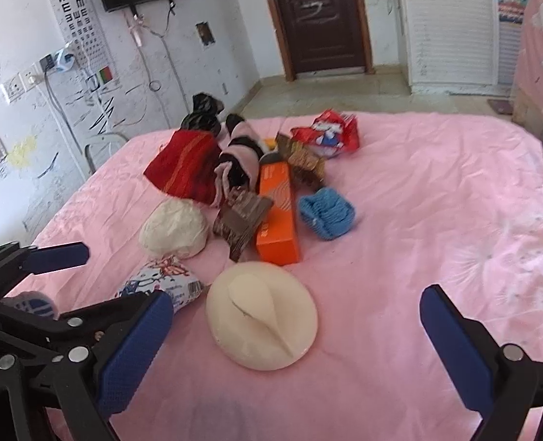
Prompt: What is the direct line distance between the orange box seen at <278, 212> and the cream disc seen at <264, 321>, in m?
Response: 0.083 m

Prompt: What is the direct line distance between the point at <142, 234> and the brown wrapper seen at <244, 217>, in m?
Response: 0.087 m

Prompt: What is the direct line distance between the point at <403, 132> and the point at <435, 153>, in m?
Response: 0.051 m

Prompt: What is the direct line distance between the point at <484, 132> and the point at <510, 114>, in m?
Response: 2.067 m

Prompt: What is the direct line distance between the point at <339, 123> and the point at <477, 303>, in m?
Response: 0.205 m

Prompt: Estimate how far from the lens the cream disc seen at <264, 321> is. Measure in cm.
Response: 14.3 cm

